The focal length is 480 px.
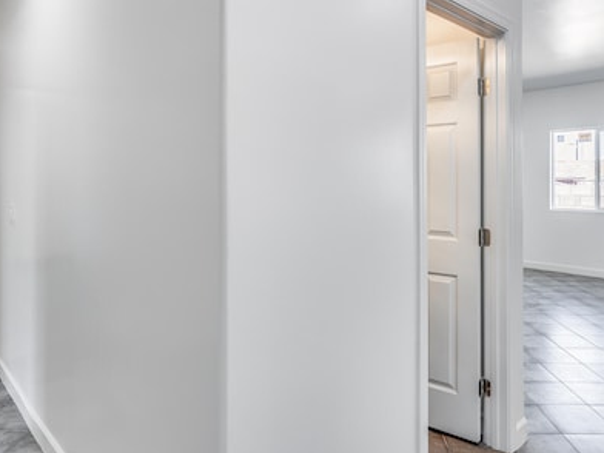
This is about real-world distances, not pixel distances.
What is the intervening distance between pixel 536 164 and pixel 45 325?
24.4ft

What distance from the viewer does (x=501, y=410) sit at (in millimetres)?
2473

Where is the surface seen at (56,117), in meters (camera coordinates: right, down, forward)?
(-1.21, -0.54, 2.37)

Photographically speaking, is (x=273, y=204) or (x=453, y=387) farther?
(x=453, y=387)

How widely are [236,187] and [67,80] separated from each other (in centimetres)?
149

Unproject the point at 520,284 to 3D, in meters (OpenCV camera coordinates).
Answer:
(1.17, 0.31, 2.53)

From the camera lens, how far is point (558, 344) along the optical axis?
4.13 metres

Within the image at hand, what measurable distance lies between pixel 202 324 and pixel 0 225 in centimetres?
297

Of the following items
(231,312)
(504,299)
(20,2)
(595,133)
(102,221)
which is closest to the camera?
(231,312)

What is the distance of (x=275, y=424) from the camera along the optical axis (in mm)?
1343

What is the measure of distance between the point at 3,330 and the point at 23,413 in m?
0.83

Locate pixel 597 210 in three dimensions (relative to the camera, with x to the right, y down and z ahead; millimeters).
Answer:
(4441, -249, 6952)

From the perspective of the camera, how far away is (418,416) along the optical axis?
183cm

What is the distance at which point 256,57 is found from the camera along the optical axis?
4.07 feet

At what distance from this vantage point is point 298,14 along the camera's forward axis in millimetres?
1340

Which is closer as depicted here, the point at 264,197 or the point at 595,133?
the point at 264,197

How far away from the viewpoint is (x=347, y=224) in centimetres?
154

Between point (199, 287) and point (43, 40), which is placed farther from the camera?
point (43, 40)

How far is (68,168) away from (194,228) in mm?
1207

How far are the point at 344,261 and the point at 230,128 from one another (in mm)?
583

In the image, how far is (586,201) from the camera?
7.09 metres

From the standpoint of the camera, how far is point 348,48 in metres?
1.50

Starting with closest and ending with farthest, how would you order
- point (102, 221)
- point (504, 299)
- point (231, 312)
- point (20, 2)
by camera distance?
1. point (231, 312)
2. point (102, 221)
3. point (504, 299)
4. point (20, 2)
